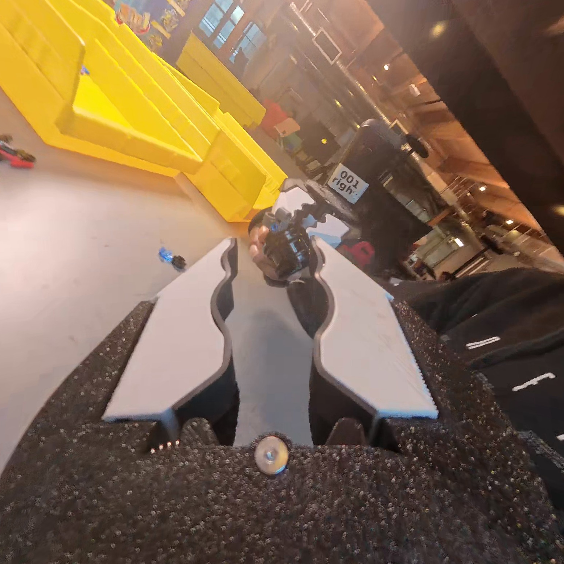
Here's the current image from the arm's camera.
**Question:** How far is the spot at (466,110) from where the picture was taken? (in centimetres) Round it.
**Answer:** About 345 cm from the camera.

**Question:** Let me know whether the spot at (227,517) is farther from the camera than 7 cm.
**Answer:** no

**Question:** Camera distance of the spot at (161,534)? (in centimetres) Round it.
**Answer:** Roughly 4 cm from the viewpoint.

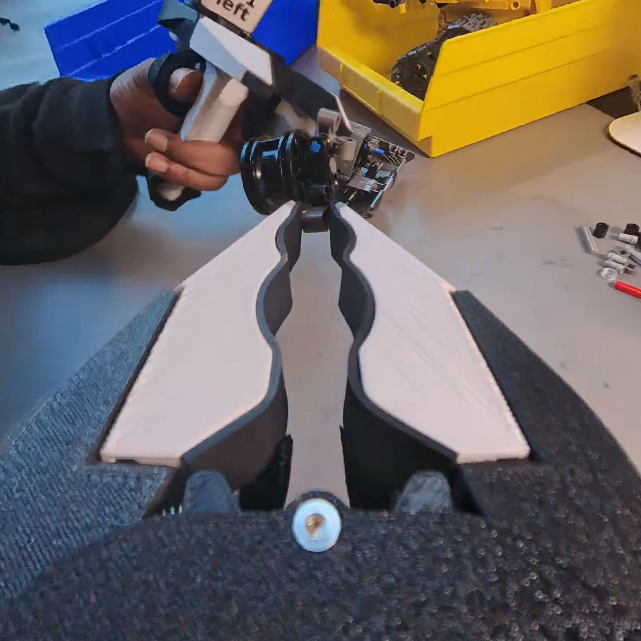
**Question:** How far is the spot at (363,295) from where the picture was taken? (in centimetres) Round it.
**Answer:** About 10 cm from the camera.

**Question:** Let me know whether the spot at (548,273) is farther from the camera than 13 cm.
**Answer:** yes

**Question:** Camera distance of the spot at (129,218)? (in centimetres) Round it.
**Answer:** Roughly 35 cm from the viewpoint.

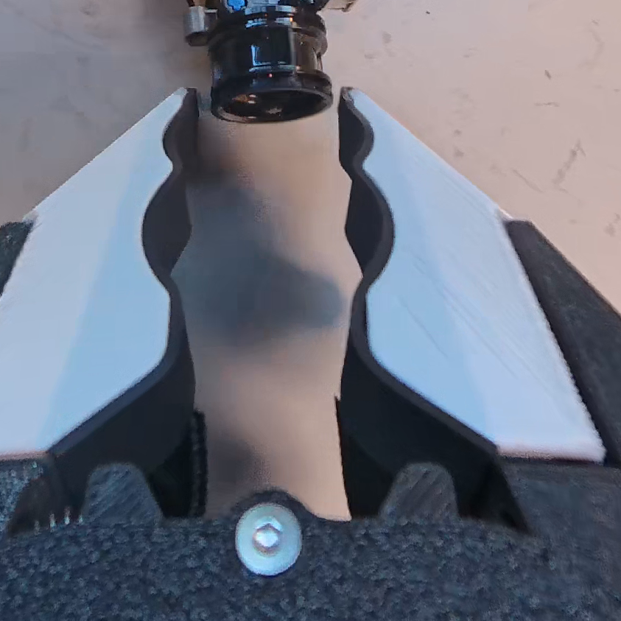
**Question:** How far is the spot at (259,323) from where the picture was taken? (in centimetres) Round it.
**Answer:** About 15 cm from the camera.

**Question:** Let me know whether the spot at (526,107) is farther from the camera than 7 cm.
**Answer:** yes

**Question:** Camera distance of the spot at (462,587)? (in centimetres) Round it.
**Answer:** Roughly 6 cm from the viewpoint.

